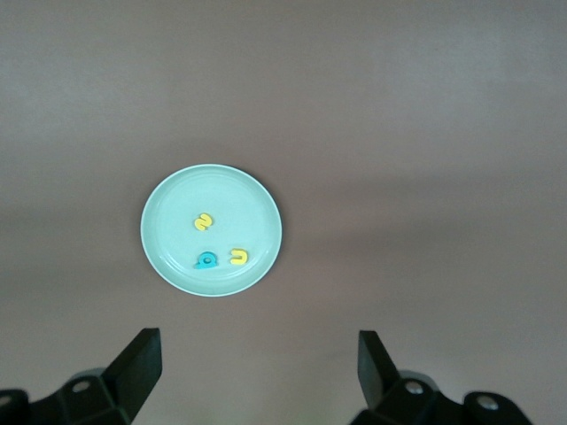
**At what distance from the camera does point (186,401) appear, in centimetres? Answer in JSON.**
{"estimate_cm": 58.6}

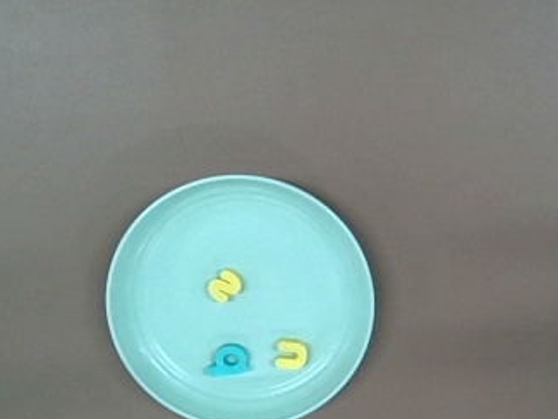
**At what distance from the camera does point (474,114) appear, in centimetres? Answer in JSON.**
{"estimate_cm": 49.2}

